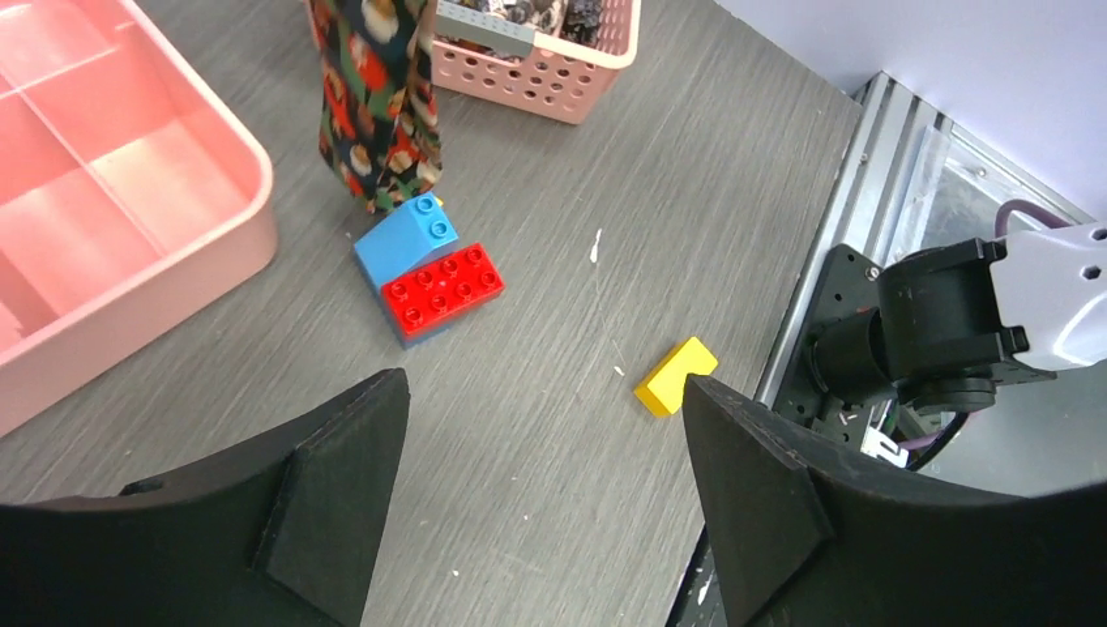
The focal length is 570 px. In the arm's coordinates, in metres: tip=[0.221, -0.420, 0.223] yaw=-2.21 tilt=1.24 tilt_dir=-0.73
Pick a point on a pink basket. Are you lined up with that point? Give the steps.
Pink basket: pixel (140, 229)
Where the gripper would land, going straight down: (456, 461)
Error right in the image ~ -0.187 m
Error up in the image ~ 0.121 m
Image right, in the arm's axes = (cos(yaw), sin(yaw)) = (cos(-2.21), sin(-2.21)) = (-0.597, -0.803)
Image up, in the arm's axes = (-sin(yaw), cos(yaw)) = (0.803, -0.597)
Move = error right * image right + error up * image up = -0.187 * (-0.597, -0.803) + 0.121 * (0.803, -0.597) = (0.209, 0.078) m
Target = tip + move = (0.221, -0.420) + (0.209, 0.078) = (0.430, -0.342) m
Distance to move = sqrt(0.209**2 + 0.078**2) = 0.223 m
Lined up (within 0.02 m)? 0.223 >= 0.02, so no
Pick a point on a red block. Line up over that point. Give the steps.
Red block: pixel (454, 284)
Where the gripper would land, going straight down: (456, 461)
Error right in the image ~ -0.012 m
Error up in the image ~ 0.095 m
Image right, in the arm's axes = (cos(yaw), sin(yaw)) = (cos(-2.21), sin(-2.21)) = (-0.597, -0.803)
Image up, in the arm's axes = (-sin(yaw), cos(yaw)) = (0.803, -0.597)
Move = error right * image right + error up * image up = -0.012 * (-0.597, -0.803) + 0.095 * (0.803, -0.597) = (0.083, -0.047) m
Target = tip + move = (0.221, -0.420) + (0.083, -0.047) = (0.304, -0.467) m
Distance to move = sqrt(0.083**2 + (-0.047)**2) = 0.095 m
Already lined up (within 0.02 m)? 0.095 >= 0.02, so no
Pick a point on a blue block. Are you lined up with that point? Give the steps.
Blue block: pixel (413, 238)
Where the gripper would land, going straight down: (456, 461)
Error right in the image ~ -0.037 m
Error up in the image ~ 0.113 m
Image right, in the arm's axes = (cos(yaw), sin(yaw)) = (cos(-2.21), sin(-2.21)) = (-0.597, -0.803)
Image up, in the arm's axes = (-sin(yaw), cos(yaw)) = (0.803, -0.597)
Move = error right * image right + error up * image up = -0.037 * (-0.597, -0.803) + 0.113 * (0.803, -0.597) = (0.113, -0.038) m
Target = tip + move = (0.221, -0.420) + (0.113, -0.038) = (0.334, -0.458) m
Distance to move = sqrt(0.113**2 + (-0.038)**2) = 0.119 m
Lined up (within 0.02 m)? 0.119 >= 0.02, so no
